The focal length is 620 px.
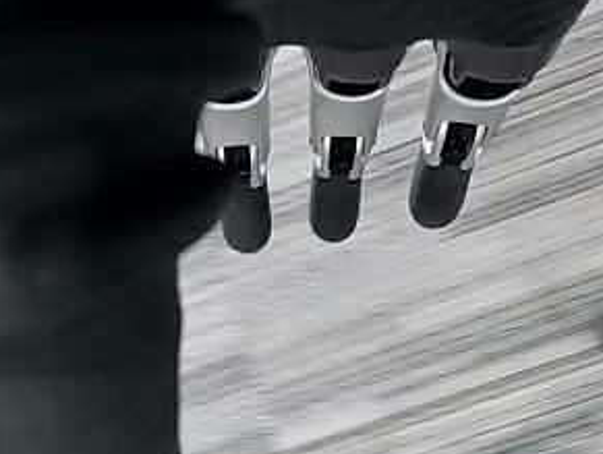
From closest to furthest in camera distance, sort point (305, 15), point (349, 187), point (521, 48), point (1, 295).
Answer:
point (1, 295) → point (305, 15) → point (521, 48) → point (349, 187)

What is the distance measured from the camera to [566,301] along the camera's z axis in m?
0.56

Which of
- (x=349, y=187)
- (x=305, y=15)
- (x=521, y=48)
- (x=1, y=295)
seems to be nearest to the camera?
(x=1, y=295)

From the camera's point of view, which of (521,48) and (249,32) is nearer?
(249,32)

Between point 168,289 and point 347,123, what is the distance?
4.21 inches

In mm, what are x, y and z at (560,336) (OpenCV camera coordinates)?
(230, 99, 554)

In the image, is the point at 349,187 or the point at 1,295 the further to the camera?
the point at 349,187

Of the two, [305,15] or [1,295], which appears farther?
[305,15]

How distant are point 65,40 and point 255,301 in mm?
582

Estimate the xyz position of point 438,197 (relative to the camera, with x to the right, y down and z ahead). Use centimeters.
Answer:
(4.2, -0.9, 19.5)

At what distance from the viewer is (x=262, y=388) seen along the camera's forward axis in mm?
594

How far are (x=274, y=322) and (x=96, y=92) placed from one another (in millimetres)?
571

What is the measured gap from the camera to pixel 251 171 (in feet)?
0.54

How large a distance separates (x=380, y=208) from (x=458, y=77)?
0.48m

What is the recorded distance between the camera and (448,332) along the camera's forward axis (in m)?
0.57

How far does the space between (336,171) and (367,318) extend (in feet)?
1.41

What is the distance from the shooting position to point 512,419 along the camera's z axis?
0.54 meters

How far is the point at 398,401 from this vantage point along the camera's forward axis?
56.6 centimetres

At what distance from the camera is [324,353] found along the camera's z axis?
0.59 m

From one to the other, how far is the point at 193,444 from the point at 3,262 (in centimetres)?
59.0

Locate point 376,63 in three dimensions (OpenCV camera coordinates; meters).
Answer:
(0.015, -0.034, 0.133)

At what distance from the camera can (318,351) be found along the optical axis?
0.59 m

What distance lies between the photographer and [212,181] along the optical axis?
64mm
